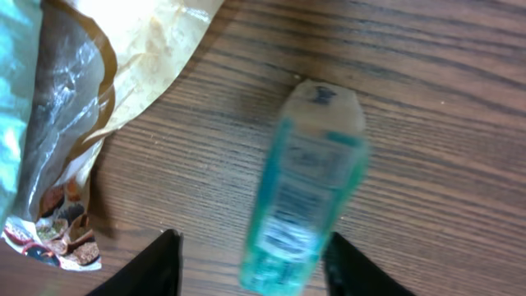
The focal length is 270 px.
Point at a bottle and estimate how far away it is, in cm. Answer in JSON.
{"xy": [316, 160], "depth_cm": 7.2}
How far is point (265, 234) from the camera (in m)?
0.090
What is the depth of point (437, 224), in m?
0.134
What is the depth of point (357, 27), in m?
0.102
